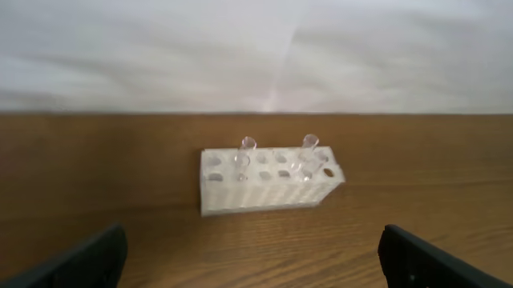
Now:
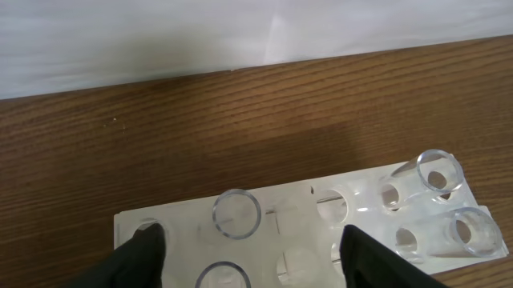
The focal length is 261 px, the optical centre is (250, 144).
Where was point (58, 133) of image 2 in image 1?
[160, 137]
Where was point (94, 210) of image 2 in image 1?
[178, 174]
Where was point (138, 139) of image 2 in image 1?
[199, 145]
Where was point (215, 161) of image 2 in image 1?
hidden
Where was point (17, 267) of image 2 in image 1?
[141, 194]
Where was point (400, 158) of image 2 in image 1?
hidden
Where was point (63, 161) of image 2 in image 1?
[162, 150]
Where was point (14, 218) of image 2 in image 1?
[139, 173]
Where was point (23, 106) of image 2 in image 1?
[143, 123]
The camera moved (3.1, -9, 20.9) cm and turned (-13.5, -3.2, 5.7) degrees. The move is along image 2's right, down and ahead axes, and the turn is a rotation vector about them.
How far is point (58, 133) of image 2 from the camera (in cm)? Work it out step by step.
In image 1: (160, 137)
Lens distortion: small
Corrected for the turn = (160, 137) rotated by (13.5, 3.2, -5.7) degrees = (170, 83)
Shift in x = 170 - 58 = 112 px
Pixels from centre = 170 - 250 = -80 px
Depth = (focal length * move right - pixels from centre * move ahead) / shift = (261 * 3.1 - (-80) * 20.9) / 112 = (809.1 - (-1672)) / 112 = 2481.1 / 112 = 22.2 cm
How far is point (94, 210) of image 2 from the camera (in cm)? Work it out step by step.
In image 1: (178, 174)
Lens distortion: small
Corrected for the turn = (178, 174) rotated by (13.5, 3.2, -5.7) degrees = (194, 119)
Shift in x = 194 - 94 = 100 px
Pixels from centre = 194 - 250 = -56 px
Depth = (focal length * move right - pixels from centre * move ahead) / shift = (261 * 3.1 - (-56) * 20.9) / 100 = (809.1 - (-1170.4)) / 100 = 1979.5 / 100 = 19.8 cm
